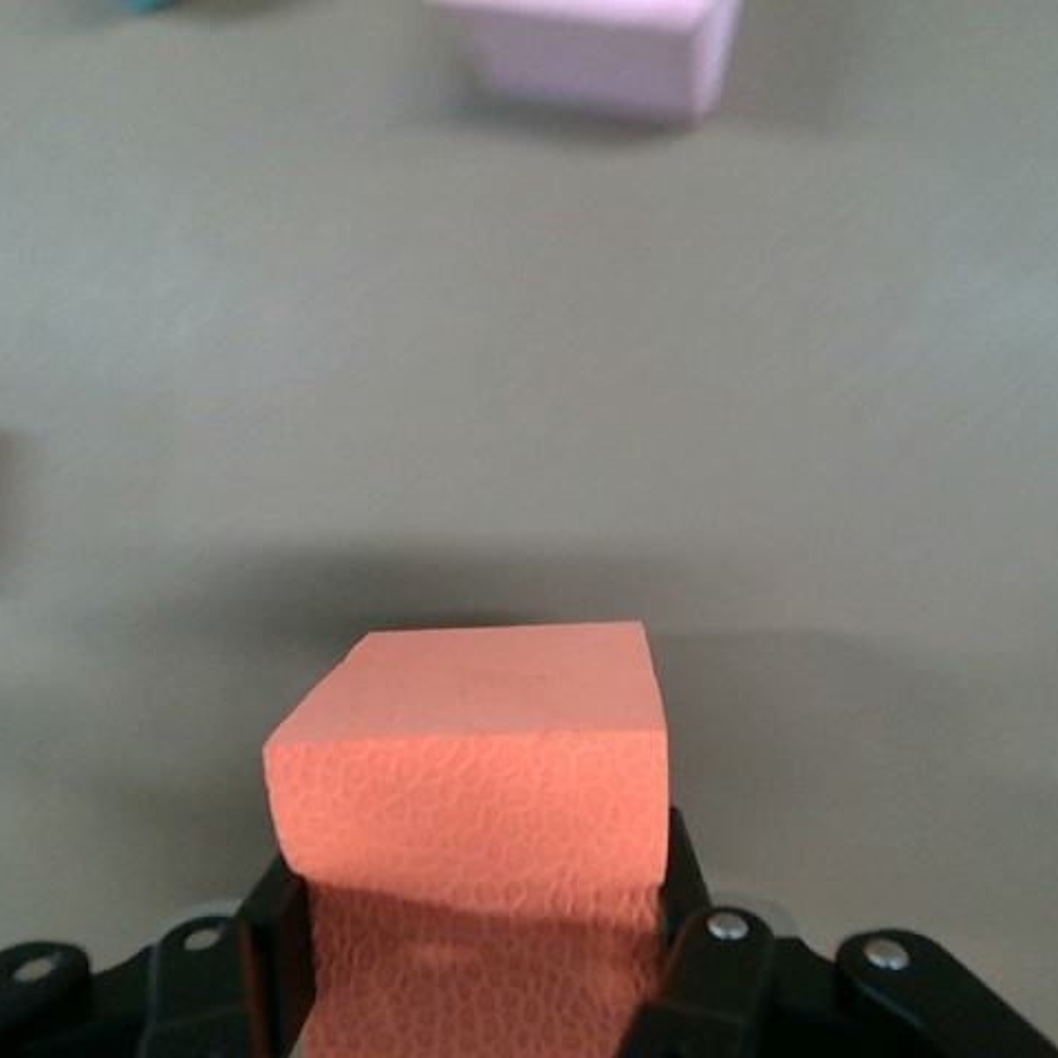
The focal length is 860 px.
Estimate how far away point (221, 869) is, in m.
0.296
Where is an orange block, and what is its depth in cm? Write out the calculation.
Position in the image: (468, 781)
Opposite edges: (286, 852), (667, 838)
Apparent size = sqrt((667 - 286)^2 + (852 - 838)^2) = 381 px
Actual size: about 5.5 cm
Distance = focal length * actual size / apparent size = 860 * 5.5 / 381 = 12.4 cm
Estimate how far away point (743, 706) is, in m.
0.250
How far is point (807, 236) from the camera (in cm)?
23.7
